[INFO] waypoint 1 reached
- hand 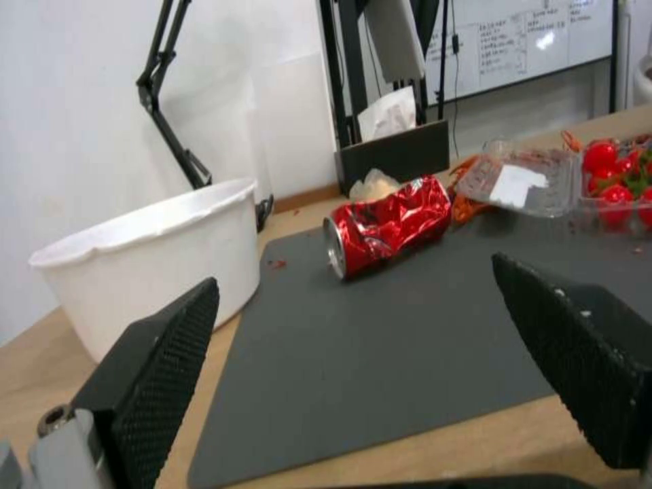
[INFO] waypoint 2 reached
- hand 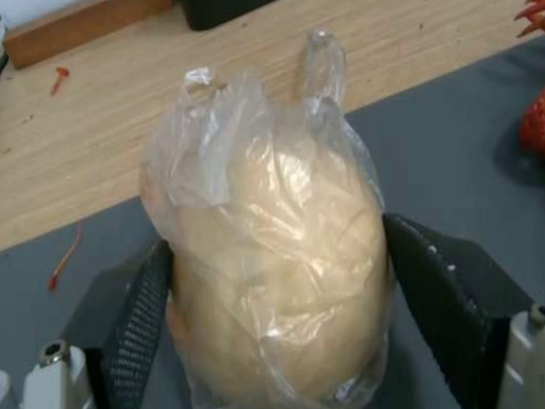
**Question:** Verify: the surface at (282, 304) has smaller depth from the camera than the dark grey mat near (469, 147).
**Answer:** Yes

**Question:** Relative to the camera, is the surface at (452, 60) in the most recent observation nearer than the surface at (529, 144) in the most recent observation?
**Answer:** No

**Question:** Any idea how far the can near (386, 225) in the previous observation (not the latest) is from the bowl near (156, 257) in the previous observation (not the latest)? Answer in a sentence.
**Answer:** That's roughly 214 mm.

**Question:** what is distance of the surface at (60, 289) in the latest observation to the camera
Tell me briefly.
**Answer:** 154 mm from the camera.

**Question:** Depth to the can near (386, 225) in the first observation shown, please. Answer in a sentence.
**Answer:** It's roughly 339 mm from the lens.

